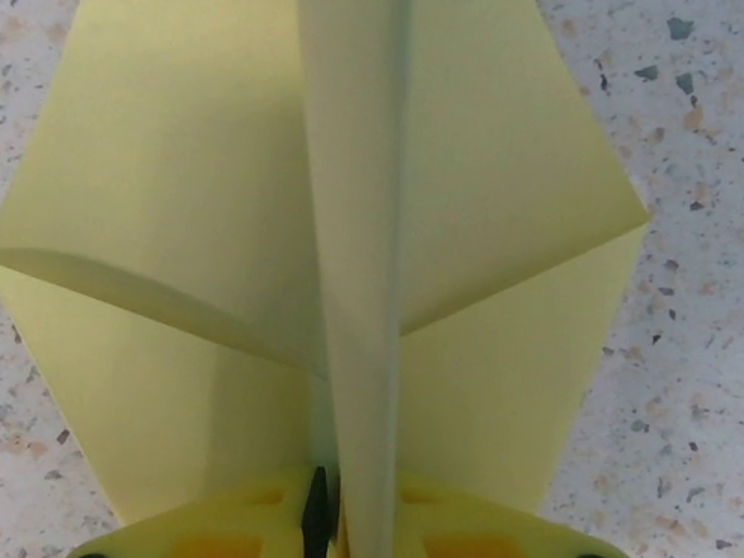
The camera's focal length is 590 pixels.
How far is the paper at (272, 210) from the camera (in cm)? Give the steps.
Actual size ≈ 9.5 cm
Endpoints: (37, 123), (603, 334)
Apparent size = sqrt((603 - 37)^2 + (334 - 123)^2) = 604 px
Distance = focal length * actual size / apparent size = 590 * 9.5 / 604 = 9.3 cm
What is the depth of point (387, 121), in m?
0.095
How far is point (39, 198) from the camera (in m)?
0.089
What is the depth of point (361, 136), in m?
0.095
